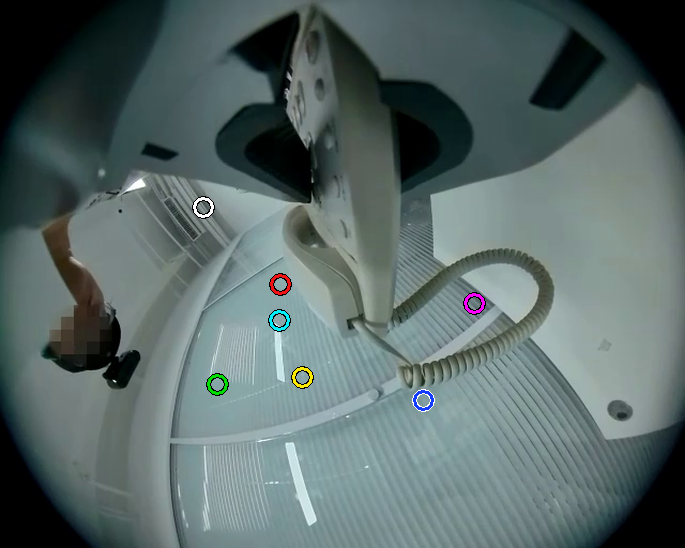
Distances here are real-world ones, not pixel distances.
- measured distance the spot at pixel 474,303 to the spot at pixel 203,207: 411.6 centimetres
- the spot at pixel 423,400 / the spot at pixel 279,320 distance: 67.2 centimetres
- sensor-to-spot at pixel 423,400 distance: 31.9 centimetres
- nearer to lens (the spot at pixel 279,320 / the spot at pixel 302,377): The spot at pixel 302,377
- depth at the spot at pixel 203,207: 254.4 centimetres
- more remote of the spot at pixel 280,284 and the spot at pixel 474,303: The spot at pixel 280,284
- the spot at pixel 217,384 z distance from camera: 58.9 centimetres
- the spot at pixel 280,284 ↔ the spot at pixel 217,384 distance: 66.0 centimetres
